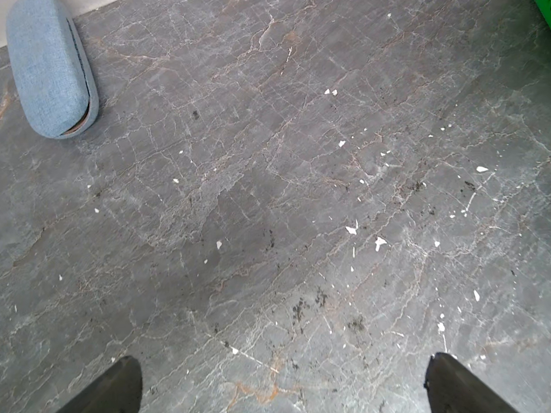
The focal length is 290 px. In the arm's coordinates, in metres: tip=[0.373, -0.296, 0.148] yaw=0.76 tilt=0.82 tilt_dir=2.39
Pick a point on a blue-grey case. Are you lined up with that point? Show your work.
Blue-grey case: pixel (50, 61)
Spot straight below the gripper: (294, 348)
Error right in the image ≈ -0.216 m
Error up in the image ≈ 0.226 m
Image right, in the arm's axes = (cos(yaw), sin(yaw)) = (cos(0.76), sin(0.76)) = (0.725, 0.689)
Image up, in the arm's axes = (-sin(yaw), cos(yaw)) = (-0.689, 0.725)
Move = error right × image right + error up × image up = -0.216 × (0.725, 0.689) + 0.226 × (-0.689, 0.725) = (-0.312, 0.015) m
Goal = tip + move = (0.373, -0.296) + (-0.312, 0.015) = (0.061, -0.281) m
Length of the move = √((-0.312)² + 0.015²) = 0.312 m
Lined up (within 0.02 m)? 0.312 ≥ 0.02, so no
